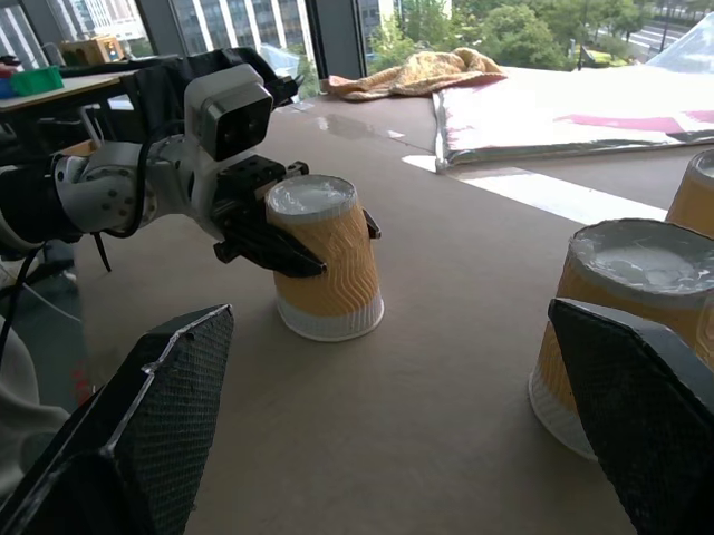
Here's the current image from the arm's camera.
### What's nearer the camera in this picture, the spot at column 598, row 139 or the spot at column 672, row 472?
The spot at column 672, row 472.

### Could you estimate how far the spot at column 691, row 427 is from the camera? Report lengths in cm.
Around 5.9 cm.

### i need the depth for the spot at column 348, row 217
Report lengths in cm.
Around 23.5 cm.

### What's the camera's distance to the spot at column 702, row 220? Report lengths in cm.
Around 22.3 cm.

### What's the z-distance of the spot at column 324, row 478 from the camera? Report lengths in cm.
Around 19.3 cm.

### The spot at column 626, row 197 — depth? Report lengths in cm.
Around 34.2 cm.

